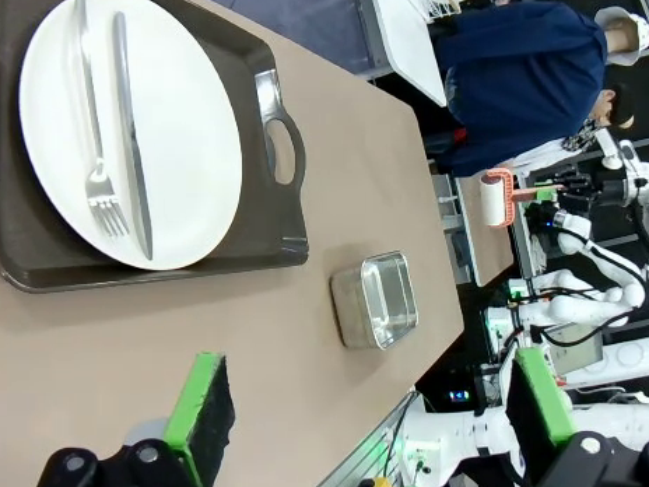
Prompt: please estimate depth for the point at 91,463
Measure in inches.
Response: 3.9 inches.

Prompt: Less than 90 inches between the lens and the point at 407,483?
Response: Yes.

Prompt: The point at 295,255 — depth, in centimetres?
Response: 58.9 centimetres.

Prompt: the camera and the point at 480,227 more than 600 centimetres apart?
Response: No.

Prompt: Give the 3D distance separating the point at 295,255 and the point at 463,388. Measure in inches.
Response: 73.9 inches.

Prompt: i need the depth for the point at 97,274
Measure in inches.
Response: 14.1 inches.

